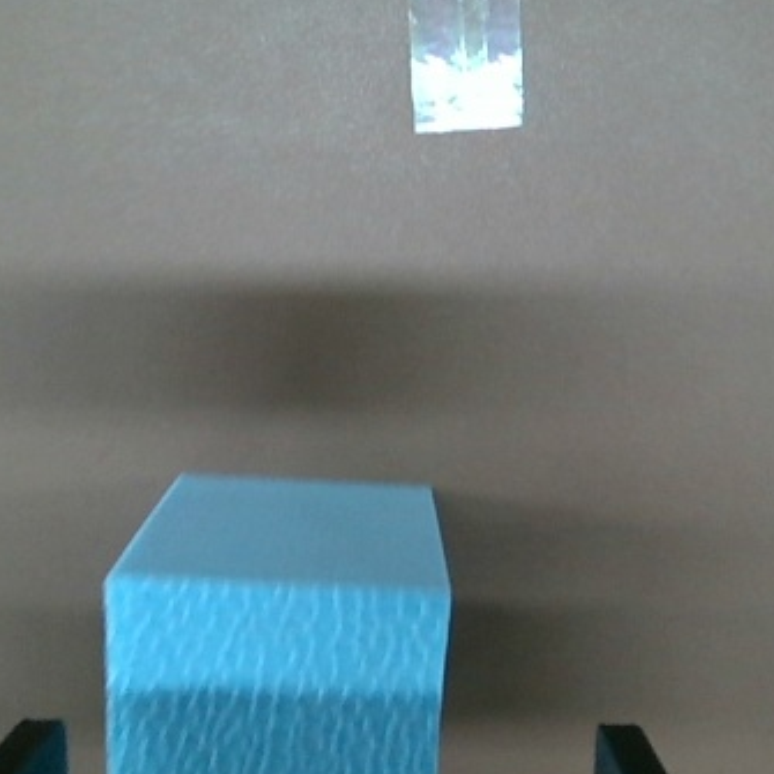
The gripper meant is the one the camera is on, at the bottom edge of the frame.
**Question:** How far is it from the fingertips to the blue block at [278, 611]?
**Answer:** I'd put it at 30 mm.

